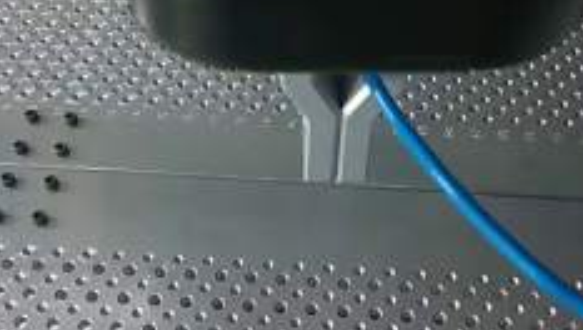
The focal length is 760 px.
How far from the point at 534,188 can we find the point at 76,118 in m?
0.341

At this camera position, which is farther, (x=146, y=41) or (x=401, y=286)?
(x=146, y=41)

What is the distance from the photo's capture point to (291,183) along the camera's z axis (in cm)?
54.3

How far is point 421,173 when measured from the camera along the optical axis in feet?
1.811

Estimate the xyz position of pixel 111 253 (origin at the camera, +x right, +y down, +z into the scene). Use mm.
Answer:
(-119, 59, 503)

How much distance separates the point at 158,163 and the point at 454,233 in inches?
8.43

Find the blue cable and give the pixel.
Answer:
(511, 253)

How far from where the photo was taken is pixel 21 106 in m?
0.580

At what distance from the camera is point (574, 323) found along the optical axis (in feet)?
1.588

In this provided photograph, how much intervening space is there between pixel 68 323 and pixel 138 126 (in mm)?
163

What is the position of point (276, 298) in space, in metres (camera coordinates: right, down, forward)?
(-0.010, 0.085, 0.488)

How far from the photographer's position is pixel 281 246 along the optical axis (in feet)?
1.676

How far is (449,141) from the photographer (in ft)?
1.874

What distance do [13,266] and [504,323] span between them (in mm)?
316

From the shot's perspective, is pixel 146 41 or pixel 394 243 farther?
pixel 146 41

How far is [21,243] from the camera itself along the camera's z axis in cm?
50.7

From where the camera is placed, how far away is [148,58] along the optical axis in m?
0.616
